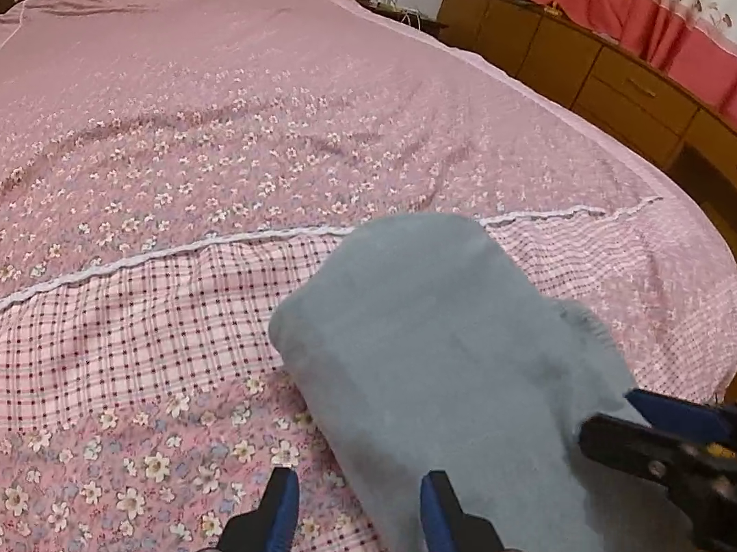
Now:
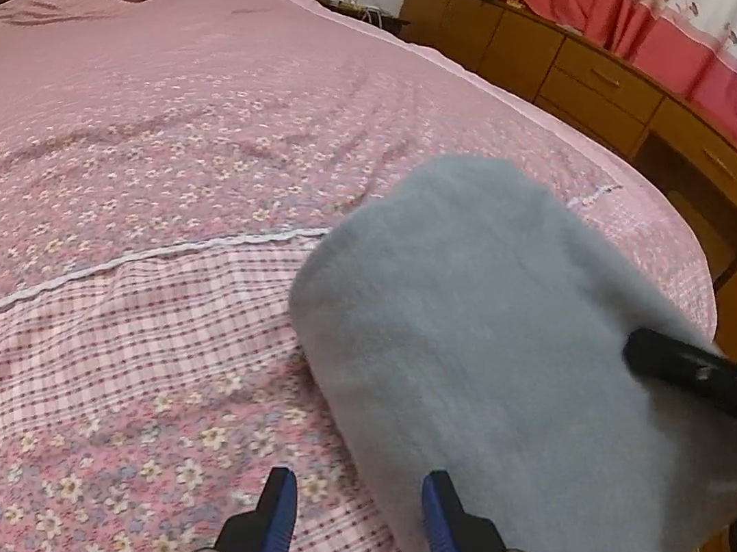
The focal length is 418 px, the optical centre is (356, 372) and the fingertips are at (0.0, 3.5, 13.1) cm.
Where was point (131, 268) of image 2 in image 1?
[217, 251]
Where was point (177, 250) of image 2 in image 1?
[262, 236]
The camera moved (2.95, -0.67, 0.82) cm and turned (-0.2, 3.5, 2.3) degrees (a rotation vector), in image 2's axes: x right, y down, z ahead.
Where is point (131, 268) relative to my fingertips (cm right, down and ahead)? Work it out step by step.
In image 1: (217, 251)
Lens distortion: too large to triangulate
Depth ≈ 19.0 cm
Right of the camera ≈ -11.7 cm
Down from the camera ≈ -5.4 cm
From the fingertips = (right, down, depth) − fingertips = (-11.7, -5.4, 19.0) − (0.0, 3.5, 13.1) = (-11.7, -8.9, 5.9) cm
Between the fingers? no
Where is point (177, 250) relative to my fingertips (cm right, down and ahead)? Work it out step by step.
In image 1: (262, 236)
Lens distortion: too large to triangulate
Depth ≈ 20.6 cm
Right of the camera ≈ -9.8 cm
Down from the camera ≈ -6.7 cm
From the fingertips = (right, down, depth) − fingertips = (-9.8, -6.7, 20.6) − (0.0, 3.5, 13.1) = (-9.8, -10.2, 7.5) cm
Between the fingers? no
